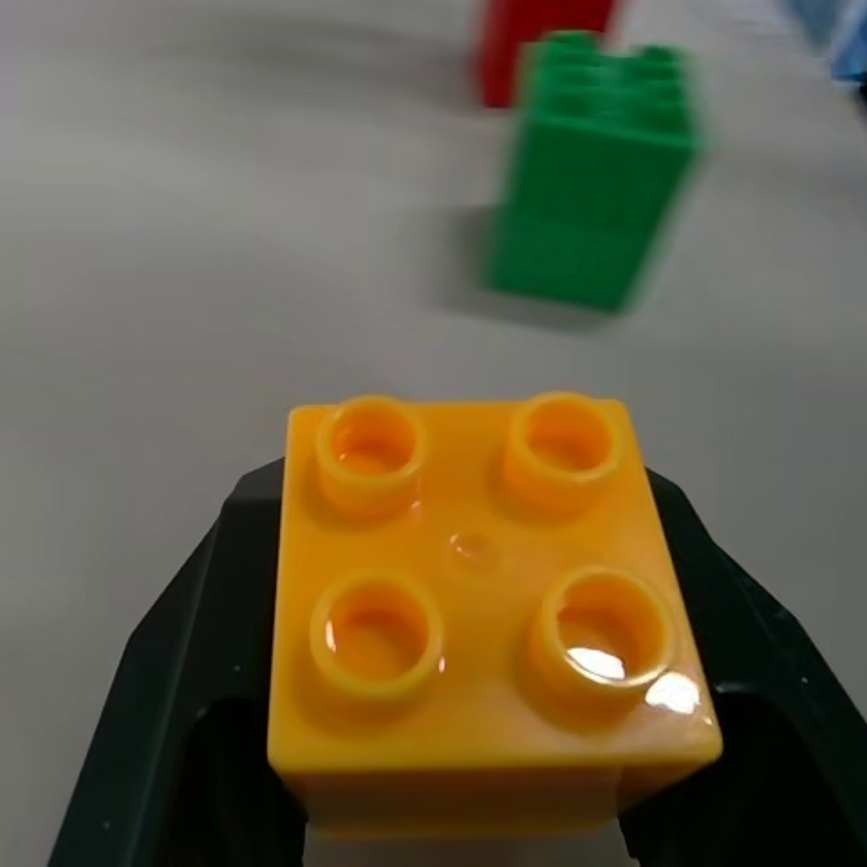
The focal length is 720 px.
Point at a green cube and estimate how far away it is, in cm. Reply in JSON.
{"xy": [589, 172], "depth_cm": 12.1}
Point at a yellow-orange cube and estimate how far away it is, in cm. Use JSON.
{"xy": [484, 605], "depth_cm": 6.1}
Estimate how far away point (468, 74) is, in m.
0.20
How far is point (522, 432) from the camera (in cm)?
6.8
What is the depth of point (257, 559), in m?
0.07
